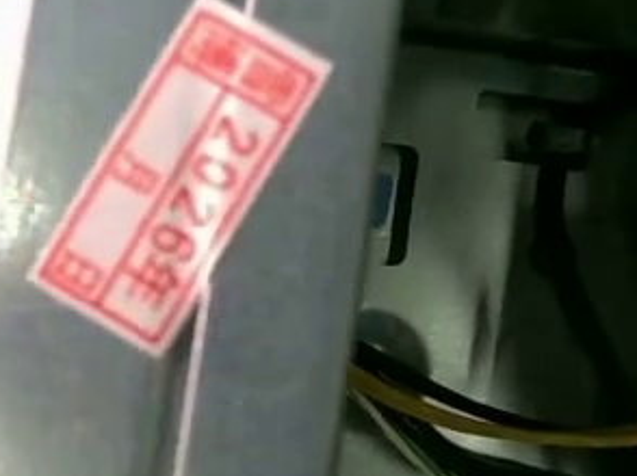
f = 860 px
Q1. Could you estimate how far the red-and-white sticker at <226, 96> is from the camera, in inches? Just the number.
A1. 1.5

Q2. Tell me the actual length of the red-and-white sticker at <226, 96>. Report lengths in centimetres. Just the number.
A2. 1.5

